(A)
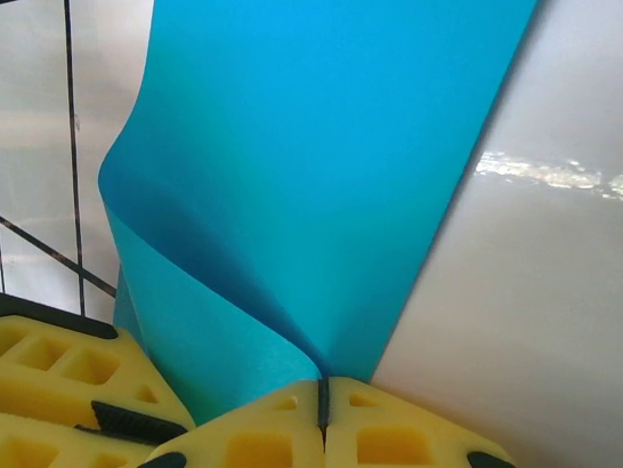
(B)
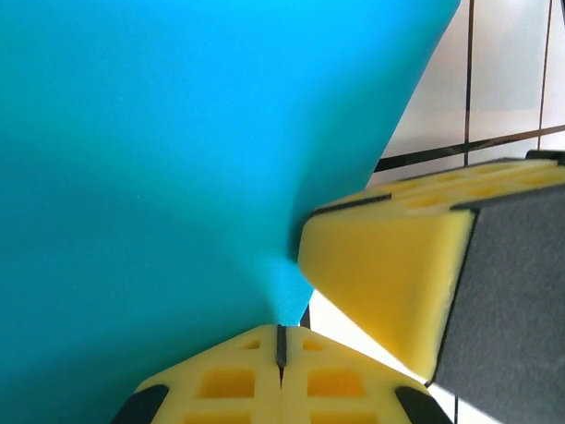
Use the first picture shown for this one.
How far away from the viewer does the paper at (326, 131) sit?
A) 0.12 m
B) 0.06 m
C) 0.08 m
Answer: C
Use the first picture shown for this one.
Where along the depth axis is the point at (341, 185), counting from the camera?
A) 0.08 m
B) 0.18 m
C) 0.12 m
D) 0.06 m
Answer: A
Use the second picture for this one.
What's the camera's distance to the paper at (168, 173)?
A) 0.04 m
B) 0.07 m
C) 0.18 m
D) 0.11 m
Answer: B
